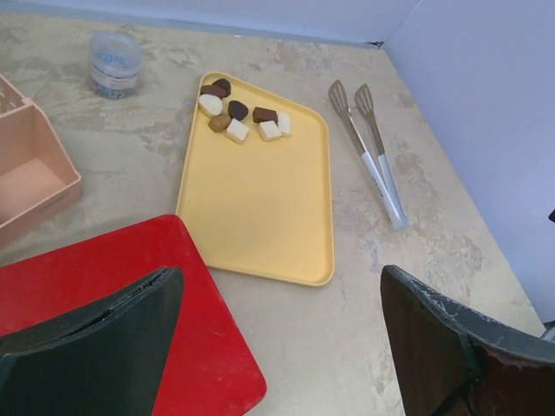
### Depth estimate for the yellow tray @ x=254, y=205, please. Answer in centimetres. Answer in JSON.
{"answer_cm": 50.3}

### I want to know the distance between the gripper fingertips and the small round container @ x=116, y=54. Answer in centimetres. Answer in JSON.
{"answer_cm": 41.7}

### What lateral correction lines the TCP up with the chocolate @ x=236, y=107? Answer in centimetres. Answer in JSON. Positive means left.
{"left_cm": 8.3}

### In the left-right direction, how far is the yellow tray from the fingers? Answer in centimetres. Answer in JSON. Count left as positive.
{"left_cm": 5.3}

